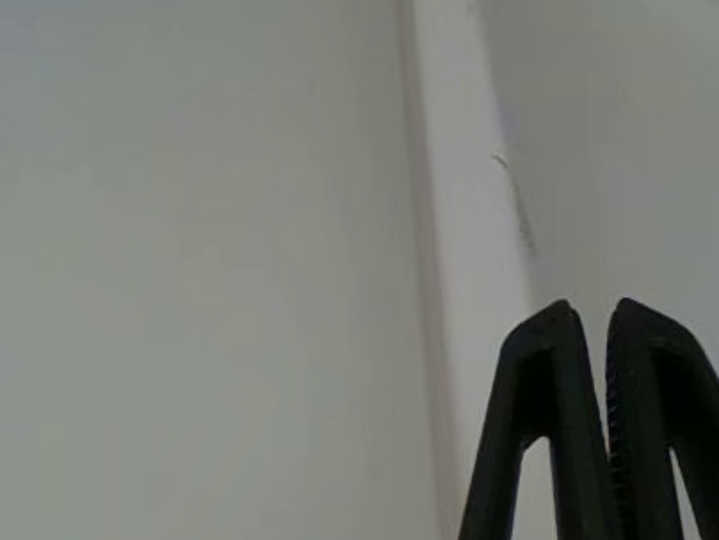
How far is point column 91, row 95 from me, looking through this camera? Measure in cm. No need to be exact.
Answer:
about 42 cm
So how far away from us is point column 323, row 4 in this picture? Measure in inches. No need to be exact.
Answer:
about 18 in
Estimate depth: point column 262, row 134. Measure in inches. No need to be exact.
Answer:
about 16 in
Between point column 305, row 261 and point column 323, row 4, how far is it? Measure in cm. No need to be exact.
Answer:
about 13 cm
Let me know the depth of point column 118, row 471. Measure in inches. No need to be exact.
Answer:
about 12 in
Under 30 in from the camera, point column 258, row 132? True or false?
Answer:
true
